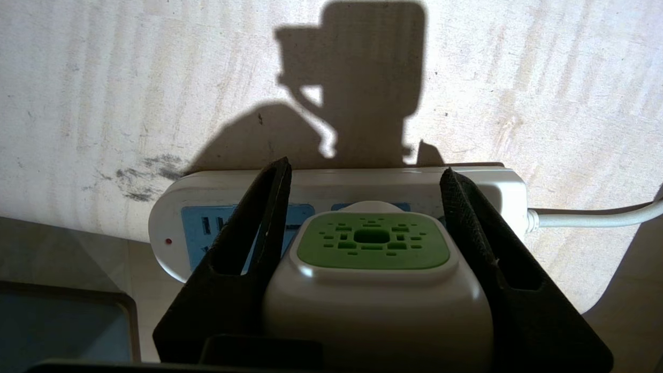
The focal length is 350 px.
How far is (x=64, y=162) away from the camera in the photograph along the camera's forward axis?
200 millimetres

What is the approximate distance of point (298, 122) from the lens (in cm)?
18.6

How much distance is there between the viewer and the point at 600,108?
17.8 centimetres

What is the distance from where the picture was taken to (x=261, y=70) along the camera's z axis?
0.179 m

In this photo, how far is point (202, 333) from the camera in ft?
0.218

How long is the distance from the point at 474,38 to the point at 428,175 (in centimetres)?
7.3

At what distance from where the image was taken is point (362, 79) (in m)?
0.178

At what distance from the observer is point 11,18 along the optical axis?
17.9 cm

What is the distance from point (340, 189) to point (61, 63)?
0.535 ft

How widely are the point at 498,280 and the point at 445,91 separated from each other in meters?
0.124

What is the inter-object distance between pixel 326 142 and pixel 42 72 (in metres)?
0.156

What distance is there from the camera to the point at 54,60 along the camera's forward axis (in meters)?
0.184

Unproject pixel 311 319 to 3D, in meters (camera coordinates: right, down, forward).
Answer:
(-0.004, 0.027, 0.071)

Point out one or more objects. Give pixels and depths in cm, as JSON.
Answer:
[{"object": "power strip", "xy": [341, 182], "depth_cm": 16.1}]

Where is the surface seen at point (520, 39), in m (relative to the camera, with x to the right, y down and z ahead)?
(0.093, -0.073, 0.168)
